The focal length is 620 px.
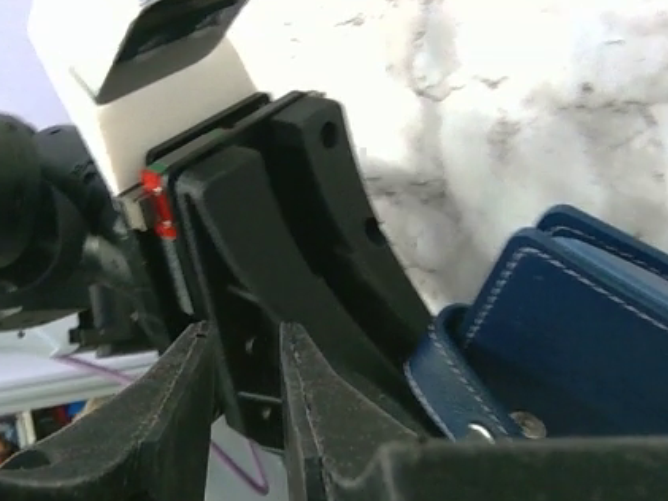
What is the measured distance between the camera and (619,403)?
0.129 meters

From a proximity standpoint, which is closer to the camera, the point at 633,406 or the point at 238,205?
the point at 633,406

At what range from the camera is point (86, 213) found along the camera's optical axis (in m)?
0.211

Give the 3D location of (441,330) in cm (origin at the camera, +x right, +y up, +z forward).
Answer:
(2.7, -2.0, 15.9)

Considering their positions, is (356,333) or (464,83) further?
(464,83)

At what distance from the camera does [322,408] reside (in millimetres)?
93

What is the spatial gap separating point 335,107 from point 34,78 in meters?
0.631

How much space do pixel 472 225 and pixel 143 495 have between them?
16.7 centimetres

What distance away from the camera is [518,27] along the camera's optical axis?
0.195 m

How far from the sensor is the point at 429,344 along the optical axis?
6.43 inches

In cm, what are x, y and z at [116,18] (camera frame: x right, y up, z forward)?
(-4.6, 4.9, 12.7)

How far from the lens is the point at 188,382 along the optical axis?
0.118 m

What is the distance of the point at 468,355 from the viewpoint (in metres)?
0.153

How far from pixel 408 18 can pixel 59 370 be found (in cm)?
71.7

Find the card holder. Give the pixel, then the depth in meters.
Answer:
(614, 328), 0.123 meters

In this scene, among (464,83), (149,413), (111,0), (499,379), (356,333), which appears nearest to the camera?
(149,413)

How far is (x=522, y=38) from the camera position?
194 millimetres

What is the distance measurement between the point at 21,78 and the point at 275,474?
0.522 meters
